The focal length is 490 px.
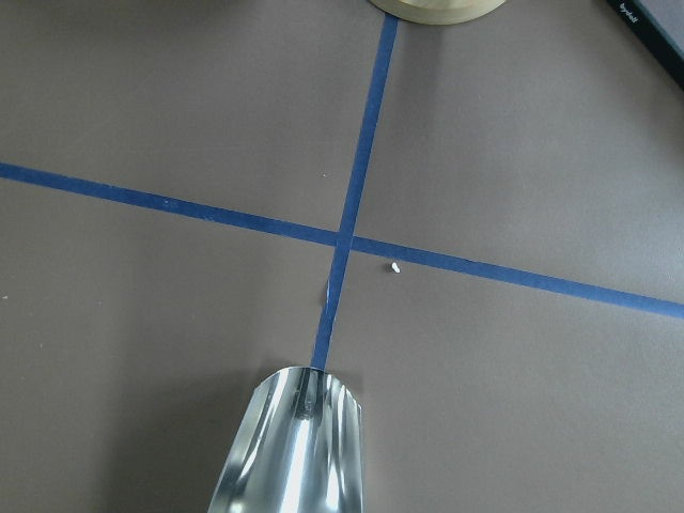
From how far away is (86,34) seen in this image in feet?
1.085

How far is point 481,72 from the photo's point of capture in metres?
0.341

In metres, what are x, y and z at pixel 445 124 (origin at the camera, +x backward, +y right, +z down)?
(-0.340, 0.070, -0.090)

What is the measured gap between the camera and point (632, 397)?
34.6 centimetres

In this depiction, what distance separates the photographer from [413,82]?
340 millimetres

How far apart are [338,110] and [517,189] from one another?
0.444 ft

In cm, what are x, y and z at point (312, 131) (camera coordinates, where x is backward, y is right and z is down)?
(-33.7, -2.1, -8.4)

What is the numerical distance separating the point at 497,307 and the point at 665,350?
12.4cm

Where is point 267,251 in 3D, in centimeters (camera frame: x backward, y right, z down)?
(-33.6, -5.1, -0.2)

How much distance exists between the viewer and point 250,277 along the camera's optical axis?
0.335m

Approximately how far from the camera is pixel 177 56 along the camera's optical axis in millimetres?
333

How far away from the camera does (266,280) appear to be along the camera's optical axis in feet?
1.102

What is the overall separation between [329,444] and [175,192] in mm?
195

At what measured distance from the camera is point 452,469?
1.119ft

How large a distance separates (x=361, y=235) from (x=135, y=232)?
0.153 meters

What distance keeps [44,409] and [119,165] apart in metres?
0.172

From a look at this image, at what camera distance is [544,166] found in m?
0.343

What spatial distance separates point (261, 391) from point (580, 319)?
22.4 centimetres
